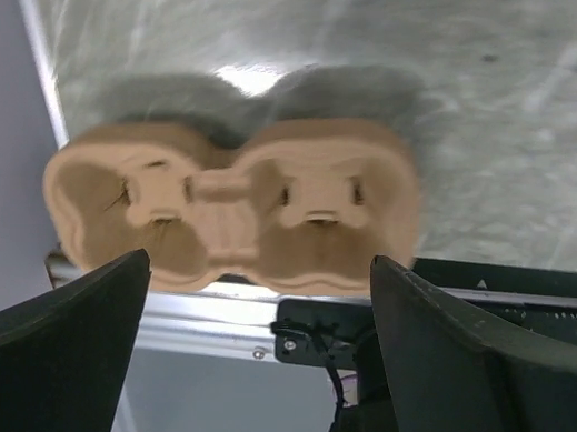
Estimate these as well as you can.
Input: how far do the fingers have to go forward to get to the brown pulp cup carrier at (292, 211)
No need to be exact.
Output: ~0.10 m
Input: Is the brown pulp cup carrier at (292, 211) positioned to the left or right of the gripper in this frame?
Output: right
